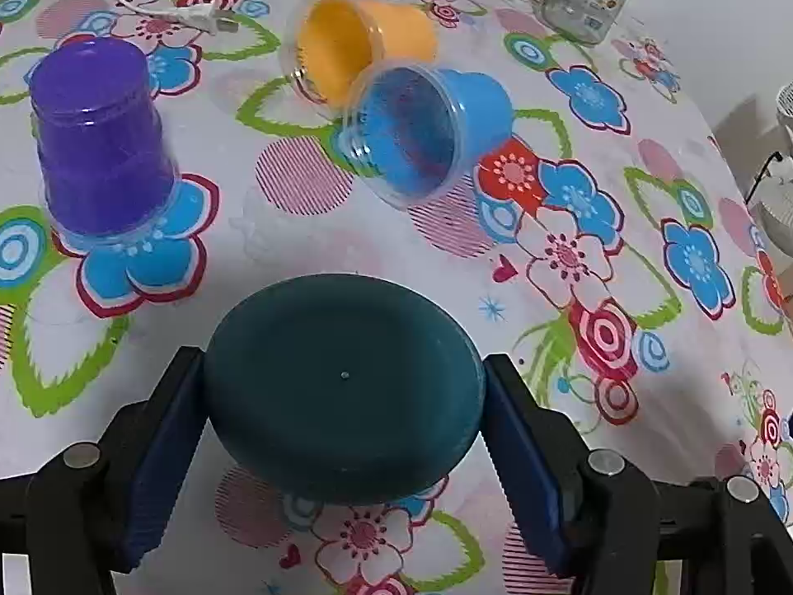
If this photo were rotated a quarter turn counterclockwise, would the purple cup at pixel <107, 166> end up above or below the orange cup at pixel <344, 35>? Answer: below
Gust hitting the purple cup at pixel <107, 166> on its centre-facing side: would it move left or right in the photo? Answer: left
